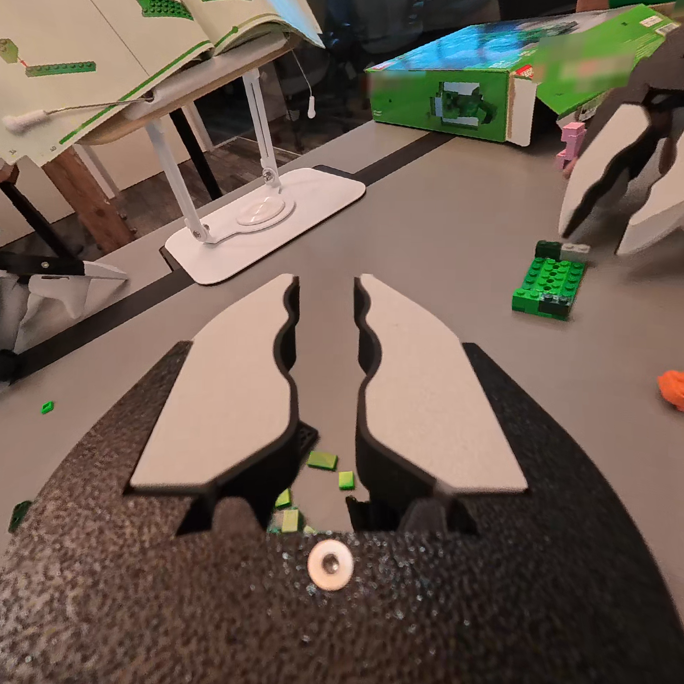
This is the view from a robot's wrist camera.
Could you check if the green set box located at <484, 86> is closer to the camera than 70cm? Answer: Yes
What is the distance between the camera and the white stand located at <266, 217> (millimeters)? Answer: 417mm
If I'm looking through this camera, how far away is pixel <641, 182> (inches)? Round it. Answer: 13in
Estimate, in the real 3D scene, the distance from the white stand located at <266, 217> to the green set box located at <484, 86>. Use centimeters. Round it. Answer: 28cm
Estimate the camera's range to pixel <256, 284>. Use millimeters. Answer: 348mm
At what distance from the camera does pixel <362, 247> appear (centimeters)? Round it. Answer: 35cm
